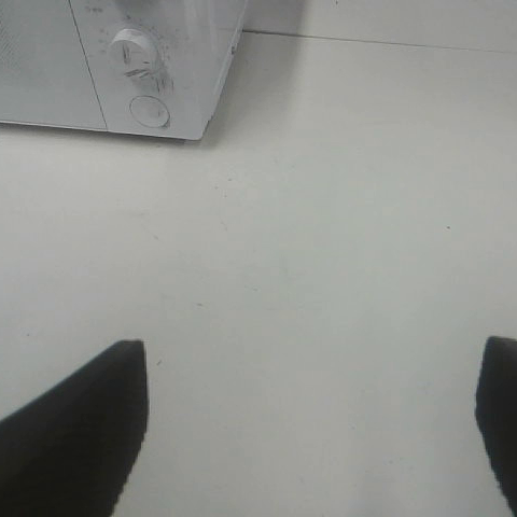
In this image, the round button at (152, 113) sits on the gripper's left.
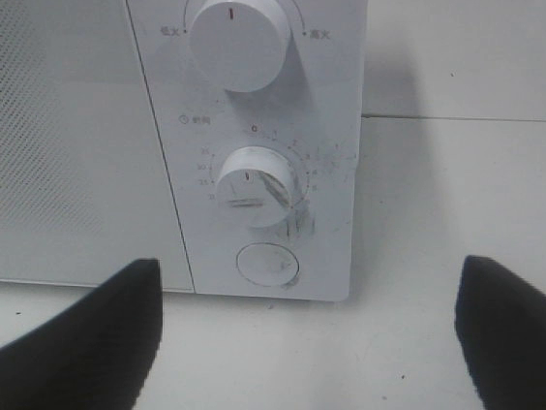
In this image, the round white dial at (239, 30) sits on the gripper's left.
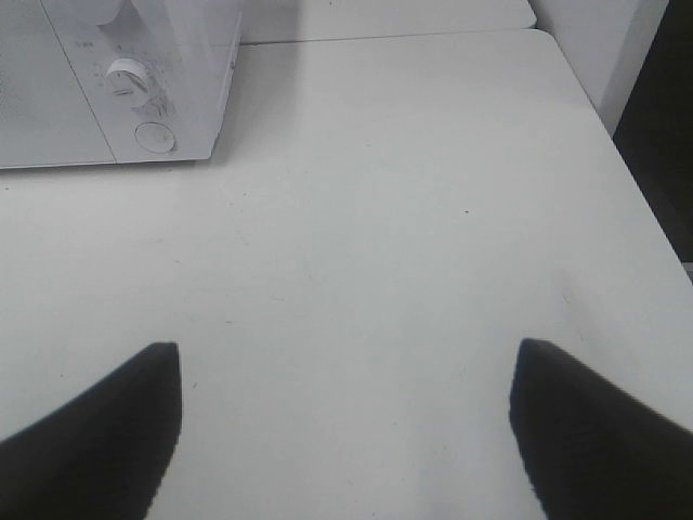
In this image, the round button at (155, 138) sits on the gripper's left.
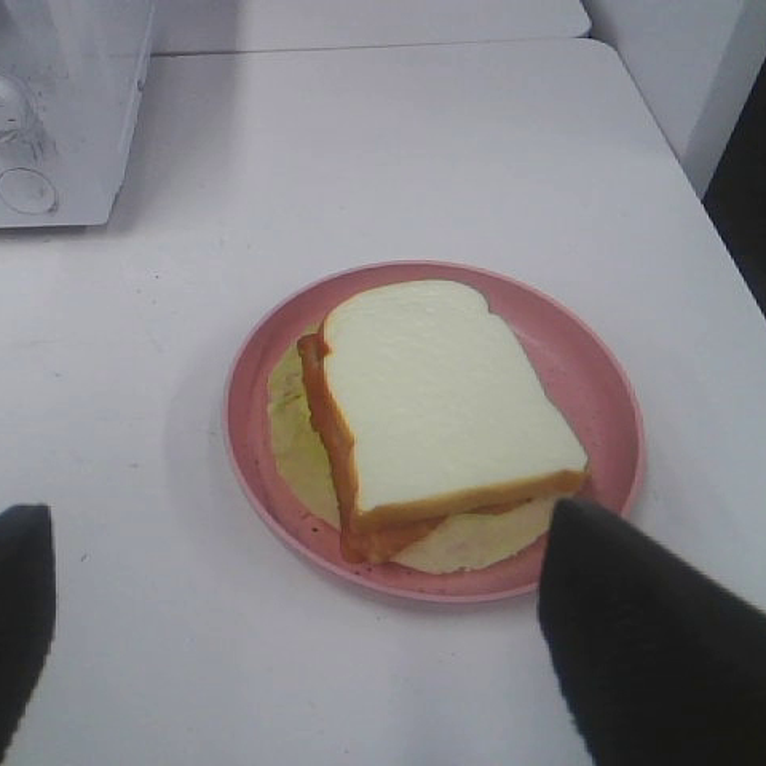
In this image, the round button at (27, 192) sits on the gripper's left.
